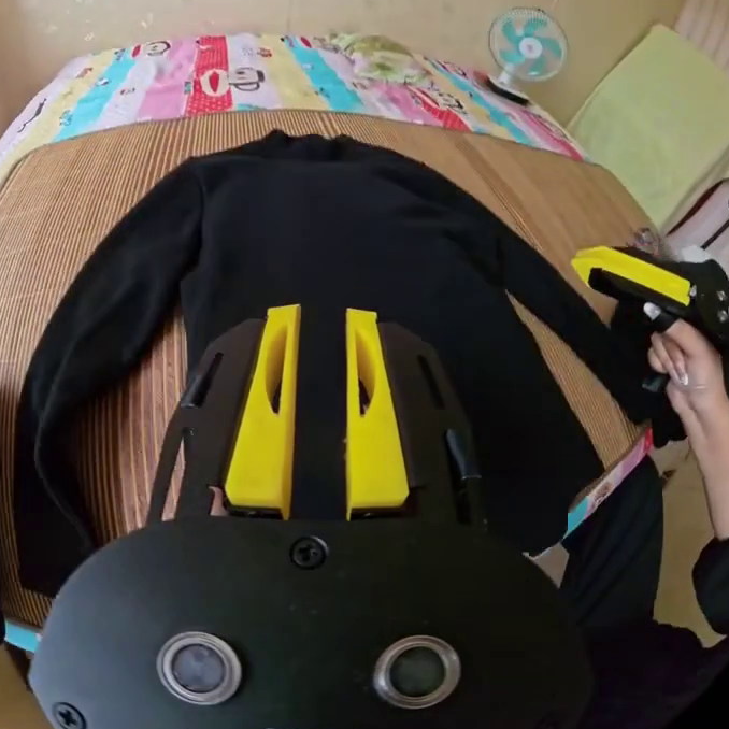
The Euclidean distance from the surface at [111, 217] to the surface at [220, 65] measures 78.5 cm.
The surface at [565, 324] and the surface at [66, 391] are 72.5 cm apart.
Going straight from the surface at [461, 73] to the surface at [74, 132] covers 173.3 cm.
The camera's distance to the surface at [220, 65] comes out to 59.1 cm.
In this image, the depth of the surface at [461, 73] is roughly 106.8 cm.
